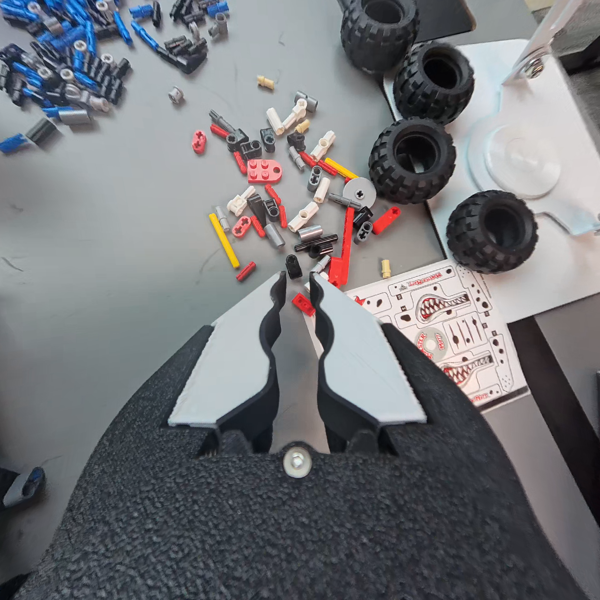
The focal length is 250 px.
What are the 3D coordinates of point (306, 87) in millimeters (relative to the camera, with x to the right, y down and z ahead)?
(5, -162, 192)

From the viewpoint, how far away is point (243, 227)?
6.51 inches

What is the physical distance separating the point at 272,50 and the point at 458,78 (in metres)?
0.14

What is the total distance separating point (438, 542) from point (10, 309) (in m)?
0.22

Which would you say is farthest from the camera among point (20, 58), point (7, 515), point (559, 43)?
point (559, 43)

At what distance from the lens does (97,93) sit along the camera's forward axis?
0.17 metres

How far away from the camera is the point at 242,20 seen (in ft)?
0.64

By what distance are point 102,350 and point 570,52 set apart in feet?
6.89

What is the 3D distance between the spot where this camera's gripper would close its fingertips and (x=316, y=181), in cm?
7.3

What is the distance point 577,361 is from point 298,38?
32.3cm

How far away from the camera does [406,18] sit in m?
0.18

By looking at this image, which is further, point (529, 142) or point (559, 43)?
point (559, 43)

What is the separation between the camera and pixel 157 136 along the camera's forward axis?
17.2 cm

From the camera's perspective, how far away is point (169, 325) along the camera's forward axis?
0.509ft

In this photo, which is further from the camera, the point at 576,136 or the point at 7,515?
the point at 576,136

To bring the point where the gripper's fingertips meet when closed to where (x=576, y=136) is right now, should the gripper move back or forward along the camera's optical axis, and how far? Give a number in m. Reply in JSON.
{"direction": "forward", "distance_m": 0.058}

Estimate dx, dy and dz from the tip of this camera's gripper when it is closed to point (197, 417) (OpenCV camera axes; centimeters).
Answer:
(-2.6, 4.4, -8.9)

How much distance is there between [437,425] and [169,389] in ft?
0.23

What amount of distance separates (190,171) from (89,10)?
132 mm

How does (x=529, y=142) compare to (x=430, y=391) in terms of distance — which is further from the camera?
(x=529, y=142)

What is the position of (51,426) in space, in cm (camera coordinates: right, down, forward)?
(-13.7, 7.0, 13.9)

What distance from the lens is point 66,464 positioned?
0.14 metres

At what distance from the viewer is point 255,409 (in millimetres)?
68

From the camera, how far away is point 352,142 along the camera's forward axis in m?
0.19

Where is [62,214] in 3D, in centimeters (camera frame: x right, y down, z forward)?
(-14.8, -5.3, 15.7)

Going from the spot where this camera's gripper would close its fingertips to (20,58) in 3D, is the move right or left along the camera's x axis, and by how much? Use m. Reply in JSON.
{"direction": "left", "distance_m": 0.179}

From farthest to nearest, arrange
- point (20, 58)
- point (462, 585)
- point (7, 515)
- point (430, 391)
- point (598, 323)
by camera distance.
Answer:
point (598, 323), point (20, 58), point (7, 515), point (430, 391), point (462, 585)
